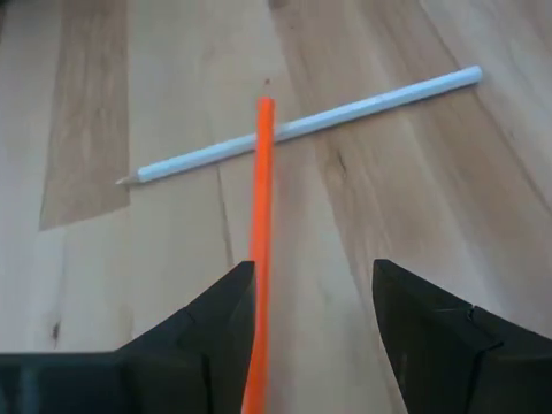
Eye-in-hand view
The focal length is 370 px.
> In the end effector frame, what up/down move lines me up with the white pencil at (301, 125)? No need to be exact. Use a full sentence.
Relative to where the jaws point in the wrist view, the white pencil at (301, 125) is 0.03 m up.
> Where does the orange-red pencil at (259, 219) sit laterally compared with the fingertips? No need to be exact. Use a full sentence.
The TCP must translate sideways to align with the orange-red pencil at (259, 219), by 0.02 m left.
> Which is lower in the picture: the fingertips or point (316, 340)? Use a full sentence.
Point (316, 340) is lower in the picture.
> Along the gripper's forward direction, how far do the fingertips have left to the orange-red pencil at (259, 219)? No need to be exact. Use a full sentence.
The forward offset of the orange-red pencil at (259, 219) from the gripper's fingertips along the gripper's pointing direction is 0.04 m.
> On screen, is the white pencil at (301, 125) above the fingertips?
Yes.
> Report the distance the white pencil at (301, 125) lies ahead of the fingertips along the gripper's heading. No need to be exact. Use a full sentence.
The along-axis distance from the fingertips to the white pencil at (301, 125) works out to 0.08 m.
